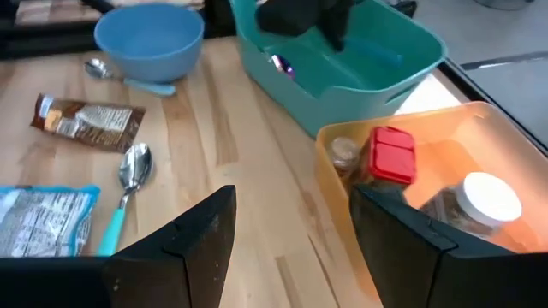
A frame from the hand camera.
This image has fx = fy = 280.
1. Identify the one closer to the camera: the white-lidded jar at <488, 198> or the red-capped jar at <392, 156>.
the white-lidded jar
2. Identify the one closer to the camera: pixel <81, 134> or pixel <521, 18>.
pixel <81, 134>
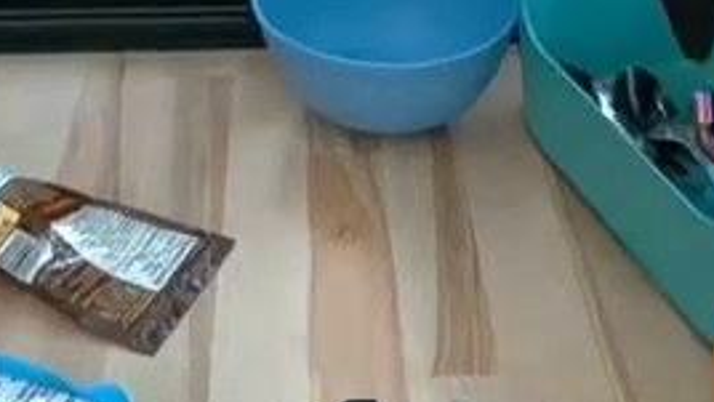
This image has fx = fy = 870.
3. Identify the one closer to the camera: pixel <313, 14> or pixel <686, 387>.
pixel <686, 387>
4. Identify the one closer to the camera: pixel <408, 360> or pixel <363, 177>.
pixel <408, 360>
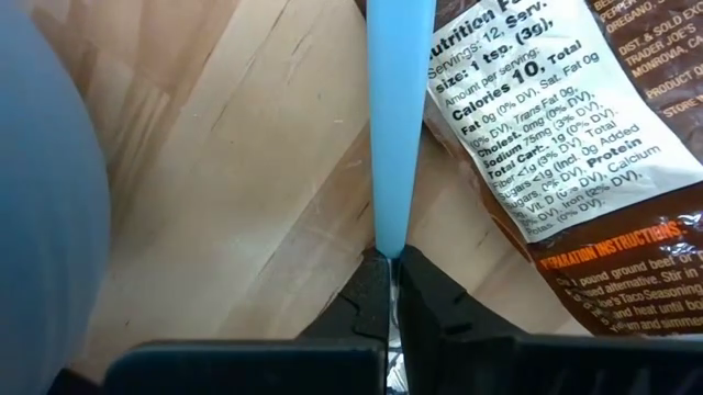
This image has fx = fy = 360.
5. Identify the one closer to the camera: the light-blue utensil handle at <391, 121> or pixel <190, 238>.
the light-blue utensil handle at <391, 121>
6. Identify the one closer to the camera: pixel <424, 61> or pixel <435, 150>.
pixel <424, 61>
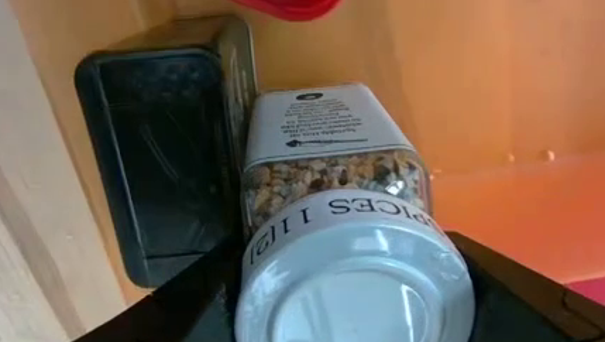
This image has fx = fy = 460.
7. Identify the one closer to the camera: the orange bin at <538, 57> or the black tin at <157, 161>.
the black tin
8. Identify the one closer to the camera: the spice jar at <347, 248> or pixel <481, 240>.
the spice jar at <347, 248>
